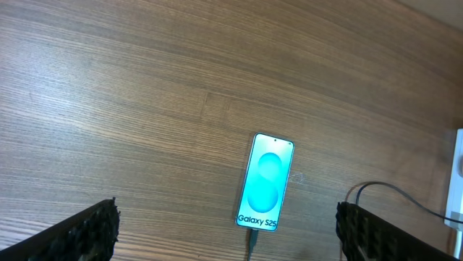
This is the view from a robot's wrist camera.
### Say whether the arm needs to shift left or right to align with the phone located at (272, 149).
right

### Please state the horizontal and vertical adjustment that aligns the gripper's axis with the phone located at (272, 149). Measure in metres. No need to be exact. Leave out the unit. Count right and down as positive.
[0.06, 0.12]

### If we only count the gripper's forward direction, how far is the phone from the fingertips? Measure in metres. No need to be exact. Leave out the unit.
0.25

